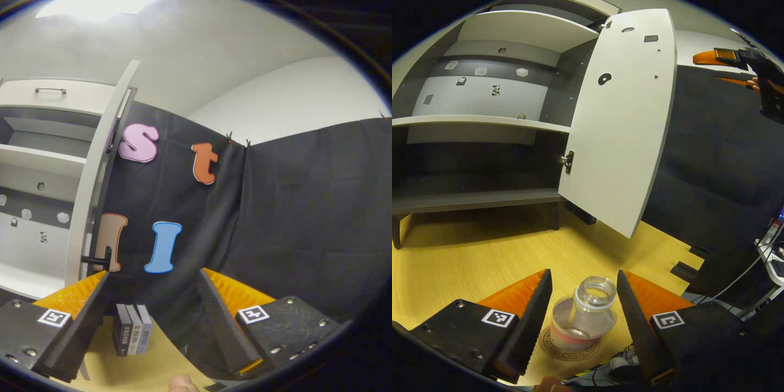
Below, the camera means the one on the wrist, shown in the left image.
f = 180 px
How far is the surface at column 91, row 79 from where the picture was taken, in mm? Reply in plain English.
From the lens, the surface at column 91, row 79 is about 355mm away.
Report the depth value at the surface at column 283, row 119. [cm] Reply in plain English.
Along the camera's viewing axis, the surface at column 283, row 119 is 91.5cm out.
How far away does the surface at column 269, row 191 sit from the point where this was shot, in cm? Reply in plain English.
In camera coordinates, the surface at column 269, row 191 has a depth of 83.9cm.
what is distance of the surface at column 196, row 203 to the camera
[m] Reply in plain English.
Looking through the camera, the surface at column 196, row 203 is about 0.865m away.
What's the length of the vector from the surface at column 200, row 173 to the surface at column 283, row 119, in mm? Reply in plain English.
The surface at column 283, row 119 lies at a distance from the surface at column 200, row 173 of about 700mm.
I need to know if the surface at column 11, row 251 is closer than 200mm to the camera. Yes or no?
no
